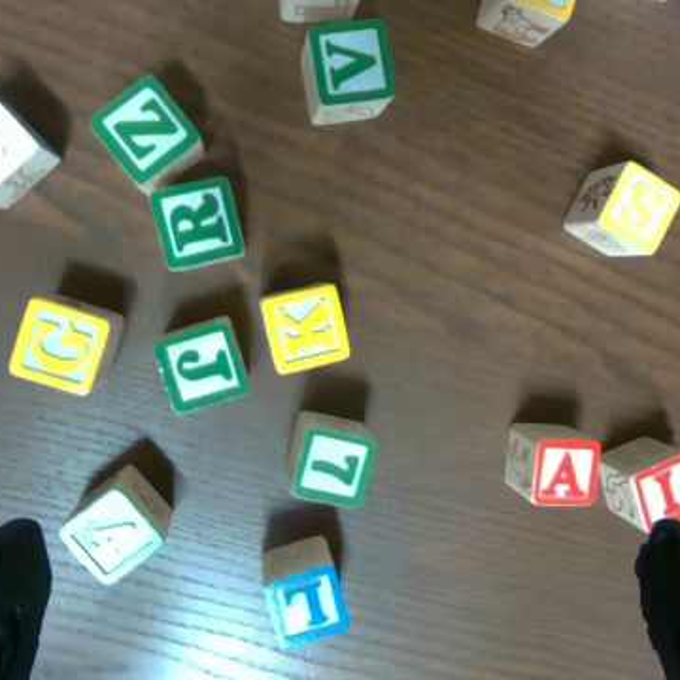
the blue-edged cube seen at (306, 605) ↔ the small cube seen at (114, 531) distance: 82 millimetres.
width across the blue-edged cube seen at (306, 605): 30 millimetres.
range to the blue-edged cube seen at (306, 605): 249 millimetres.
